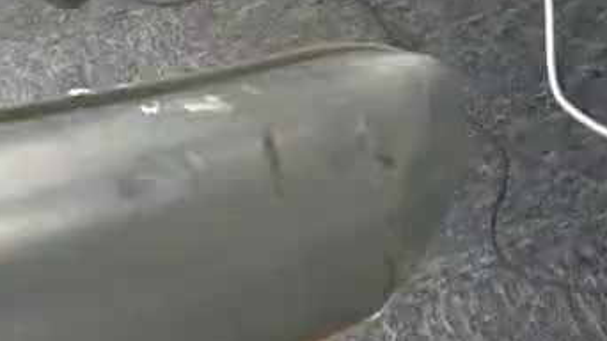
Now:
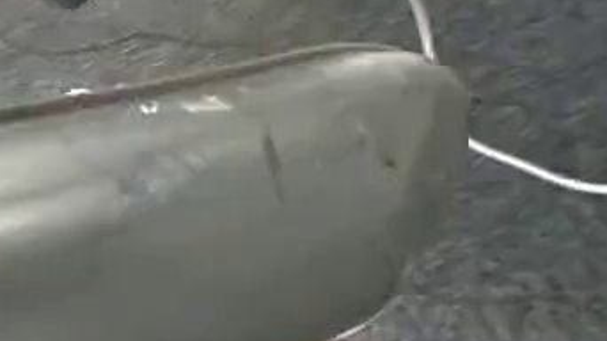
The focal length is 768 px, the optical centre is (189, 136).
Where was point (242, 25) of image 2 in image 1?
out of view
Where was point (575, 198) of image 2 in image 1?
out of view
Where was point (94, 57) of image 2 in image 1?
out of view
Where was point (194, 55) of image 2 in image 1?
out of view
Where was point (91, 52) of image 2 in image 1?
out of view
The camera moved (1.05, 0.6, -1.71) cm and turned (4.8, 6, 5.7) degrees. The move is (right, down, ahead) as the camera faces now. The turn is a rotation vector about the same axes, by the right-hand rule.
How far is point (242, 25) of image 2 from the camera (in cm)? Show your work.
Same point in image 1: out of view, so can't triangulate
Depth ≈ 93.8 cm
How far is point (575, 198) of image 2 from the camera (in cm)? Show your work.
Same point in image 1: out of view, so can't triangulate
Depth ≈ 70.6 cm
